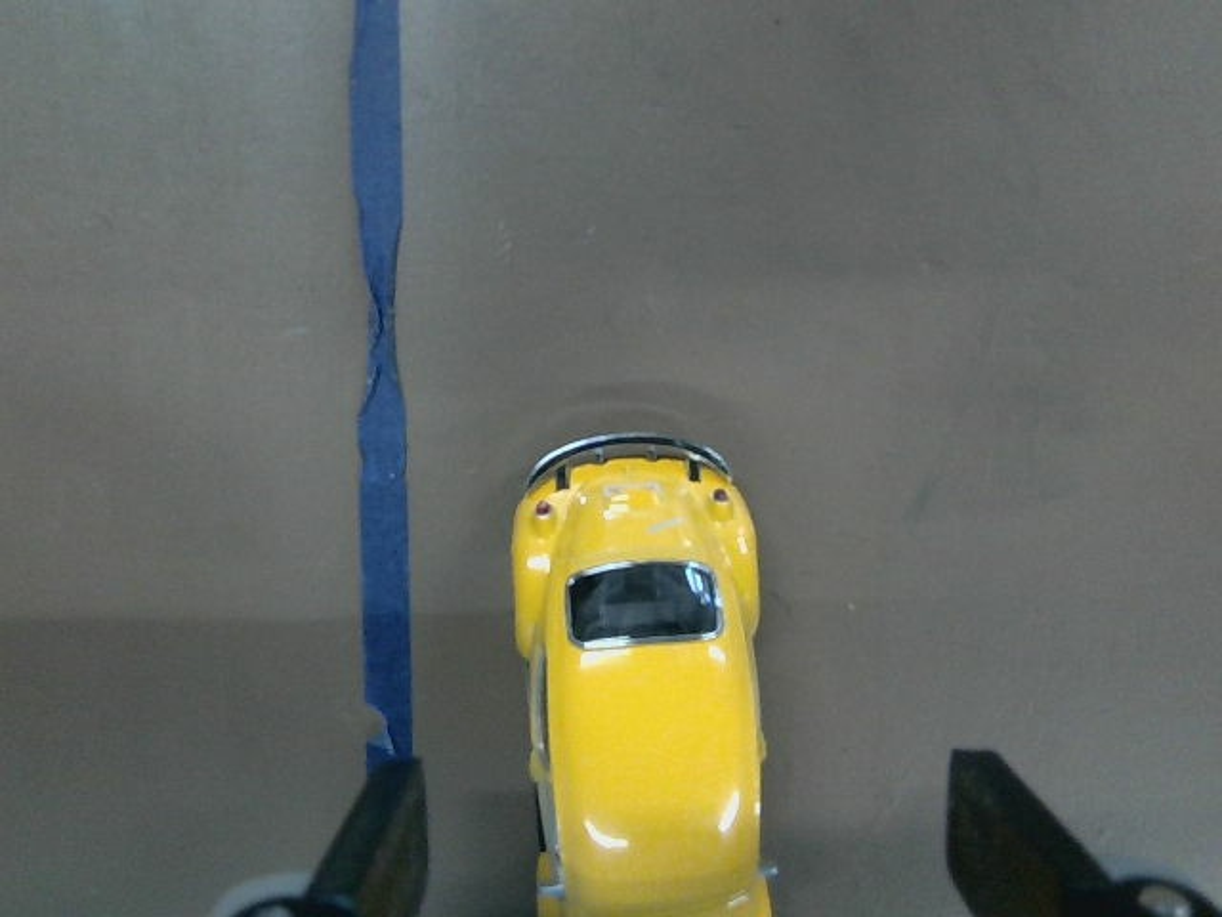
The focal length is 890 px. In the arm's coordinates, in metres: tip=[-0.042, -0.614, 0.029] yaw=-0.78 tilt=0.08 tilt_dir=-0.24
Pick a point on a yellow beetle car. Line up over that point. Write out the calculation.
Yellow beetle car: pixel (646, 726)
Where the gripper would land: (680, 778)
Error right in the picture ≈ -0.006 m
Error up in the picture ≈ 0.013 m
Picture right, in the arm's axes = (cos(yaw), sin(yaw)) = (cos(-0.78), sin(-0.78)) = (0.711, -0.703)
Picture up, in the arm's axes = (-sin(yaw), cos(yaw)) = (0.703, 0.711)
Move = error right × picture right + error up × picture up = -0.006 × (0.711, -0.703) + 0.013 × (0.703, 0.711) = (0.005, 0.013) m
Target = tip + move = (-0.042, -0.614) + (0.005, 0.013) = (-0.037, -0.601) m
Distance to move = √(0.005² + 0.013²) = 0.014 m
Lined up before moving (within 0.02 m)? 0.014 < 0.02, so yes
